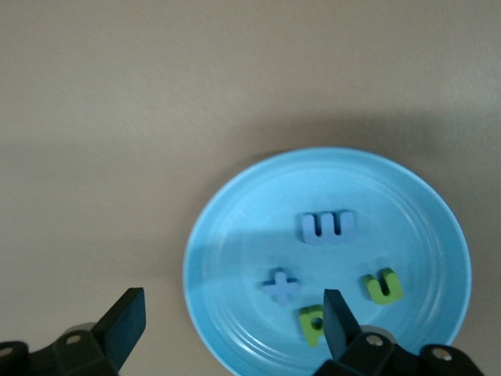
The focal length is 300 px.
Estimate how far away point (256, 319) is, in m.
0.250
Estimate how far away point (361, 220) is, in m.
0.225
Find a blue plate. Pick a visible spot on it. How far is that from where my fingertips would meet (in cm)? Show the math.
Where the fingertips would meet: pixel (233, 306), depth ≈ 16.4 cm
Blue plate: pixel (247, 236), depth ≈ 23.5 cm
Ahead = object depth - fingertip depth = 23.5 - 16.4 = 7.1 cm
Right of the fingertips ≈ 0.6 cm
Down from the fingertips ≈ -2.7 cm
Straight-line distance = sqrt(ahead^2 + right^2 + down^2) = sqrt(7.1^2 + 0.6^2 + (-2.7)^2) = 7.6 cm
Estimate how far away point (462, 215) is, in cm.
22.2
